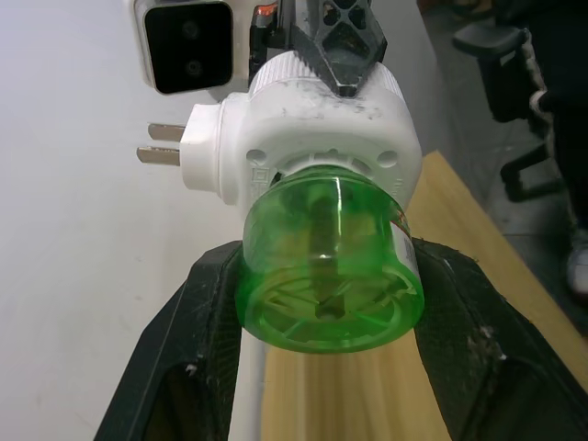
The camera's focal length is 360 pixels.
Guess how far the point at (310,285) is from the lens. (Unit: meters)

~0.075 meters

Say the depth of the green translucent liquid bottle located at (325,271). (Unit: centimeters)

~7.3 centimeters

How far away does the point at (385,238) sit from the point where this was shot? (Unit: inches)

~3.0 inches

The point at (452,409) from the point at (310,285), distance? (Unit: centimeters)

~3.7 centimeters

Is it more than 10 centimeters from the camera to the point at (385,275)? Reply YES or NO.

NO

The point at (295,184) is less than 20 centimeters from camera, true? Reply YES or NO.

YES

